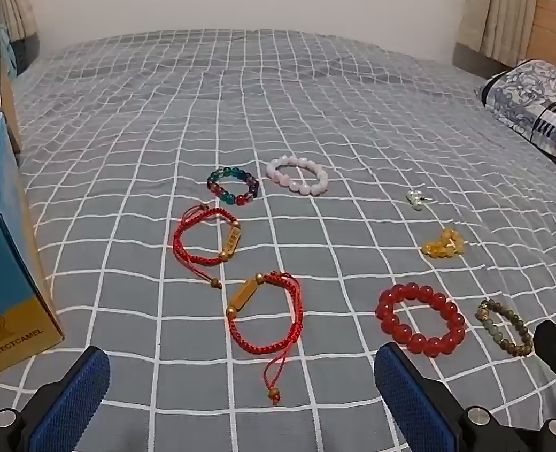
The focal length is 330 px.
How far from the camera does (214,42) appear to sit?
3.190 feet

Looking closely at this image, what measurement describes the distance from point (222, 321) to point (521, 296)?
312mm

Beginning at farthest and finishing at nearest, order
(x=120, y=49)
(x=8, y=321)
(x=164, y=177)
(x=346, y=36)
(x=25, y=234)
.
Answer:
(x=346, y=36)
(x=120, y=49)
(x=164, y=177)
(x=25, y=234)
(x=8, y=321)

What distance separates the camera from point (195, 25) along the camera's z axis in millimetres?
1034

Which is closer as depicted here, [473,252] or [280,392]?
[280,392]

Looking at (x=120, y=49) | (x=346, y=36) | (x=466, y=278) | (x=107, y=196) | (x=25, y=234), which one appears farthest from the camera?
(x=346, y=36)

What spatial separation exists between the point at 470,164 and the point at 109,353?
1.961ft

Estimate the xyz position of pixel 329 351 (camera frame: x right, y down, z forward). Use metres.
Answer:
(0.037, 0.085, 0.213)

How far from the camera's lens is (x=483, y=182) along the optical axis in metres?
0.457

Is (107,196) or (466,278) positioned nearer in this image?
(466,278)

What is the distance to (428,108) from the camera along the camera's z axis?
0.791 meters

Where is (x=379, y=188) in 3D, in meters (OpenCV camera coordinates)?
(0.124, -0.047, 0.389)

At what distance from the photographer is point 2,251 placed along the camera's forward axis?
0.422 feet

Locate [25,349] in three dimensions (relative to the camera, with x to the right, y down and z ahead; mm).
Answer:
(-172, 82, 165)

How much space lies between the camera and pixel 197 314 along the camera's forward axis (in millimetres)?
228

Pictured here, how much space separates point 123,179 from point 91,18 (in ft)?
3.567

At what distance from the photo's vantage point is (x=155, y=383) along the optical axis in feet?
0.581

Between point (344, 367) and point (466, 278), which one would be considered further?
point (466, 278)

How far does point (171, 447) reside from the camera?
14.6 cm

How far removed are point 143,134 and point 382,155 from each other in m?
0.358

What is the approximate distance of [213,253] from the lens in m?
0.279

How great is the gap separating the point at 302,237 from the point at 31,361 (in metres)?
0.250

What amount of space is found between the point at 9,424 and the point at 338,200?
13.40 inches
